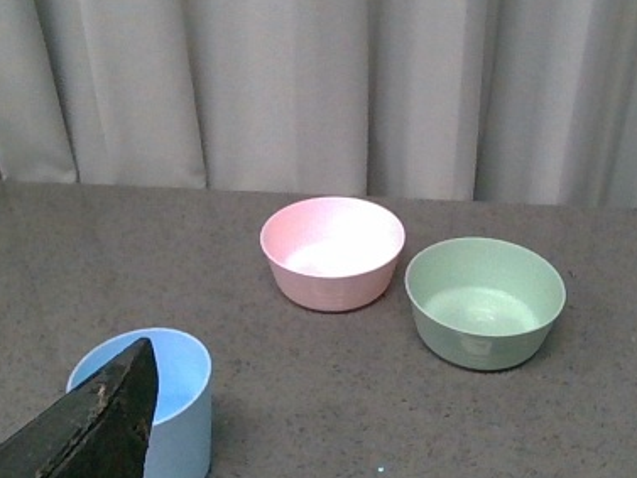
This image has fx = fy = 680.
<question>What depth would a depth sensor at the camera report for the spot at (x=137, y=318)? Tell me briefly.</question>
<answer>From where the picture was taken, the spot at (x=137, y=318) is about 21.8 inches away.</answer>
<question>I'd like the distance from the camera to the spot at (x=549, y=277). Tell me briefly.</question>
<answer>The range from the camera to the spot at (x=549, y=277) is 20.1 inches.</answer>
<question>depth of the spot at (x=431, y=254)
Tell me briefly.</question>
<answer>From the viewpoint of this photo, the spot at (x=431, y=254) is 21.2 inches away.</answer>
